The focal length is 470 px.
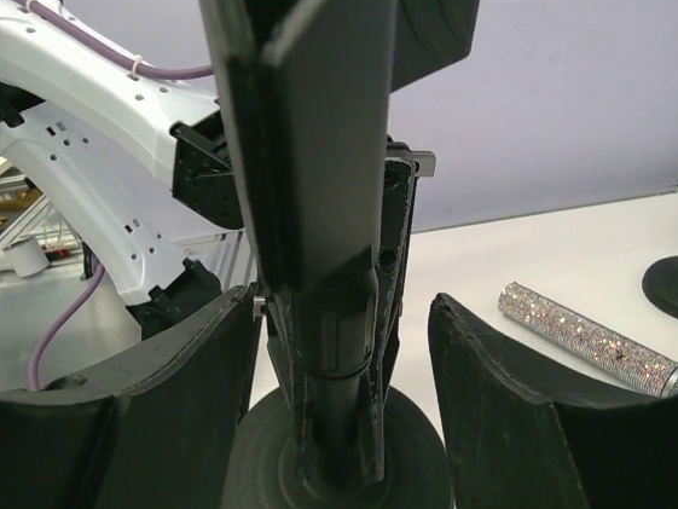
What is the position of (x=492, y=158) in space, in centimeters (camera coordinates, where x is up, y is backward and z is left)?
(15.4, -75.2, -24.7)

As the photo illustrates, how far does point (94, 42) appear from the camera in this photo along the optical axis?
1.095ft

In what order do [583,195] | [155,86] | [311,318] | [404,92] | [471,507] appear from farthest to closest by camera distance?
[583,195]
[404,92]
[155,86]
[311,318]
[471,507]

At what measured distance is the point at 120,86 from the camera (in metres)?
0.325

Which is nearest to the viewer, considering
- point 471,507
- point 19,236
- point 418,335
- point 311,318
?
point 471,507

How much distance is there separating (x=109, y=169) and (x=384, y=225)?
35.7 centimetres

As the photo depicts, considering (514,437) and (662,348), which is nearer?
(514,437)

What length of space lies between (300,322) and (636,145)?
2.617 ft

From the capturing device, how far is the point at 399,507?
0.633 feet

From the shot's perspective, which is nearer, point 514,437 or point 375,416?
point 514,437

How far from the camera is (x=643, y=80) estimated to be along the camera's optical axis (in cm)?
68.0

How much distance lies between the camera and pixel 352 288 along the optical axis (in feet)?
0.417

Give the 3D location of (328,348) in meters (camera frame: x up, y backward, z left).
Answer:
(-0.028, -0.141, 0.003)

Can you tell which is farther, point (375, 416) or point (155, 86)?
point (155, 86)

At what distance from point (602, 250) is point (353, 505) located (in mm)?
561

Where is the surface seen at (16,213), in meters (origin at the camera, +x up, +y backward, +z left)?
(0.089, -1.028, 0.700)

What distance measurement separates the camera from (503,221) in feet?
2.341

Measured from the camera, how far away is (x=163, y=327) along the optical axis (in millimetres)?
466

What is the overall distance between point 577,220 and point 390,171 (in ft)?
1.976

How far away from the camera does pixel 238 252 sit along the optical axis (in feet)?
2.533

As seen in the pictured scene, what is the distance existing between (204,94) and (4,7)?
147 mm

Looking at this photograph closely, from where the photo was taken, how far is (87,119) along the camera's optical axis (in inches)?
13.47

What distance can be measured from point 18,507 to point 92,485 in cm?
1.2
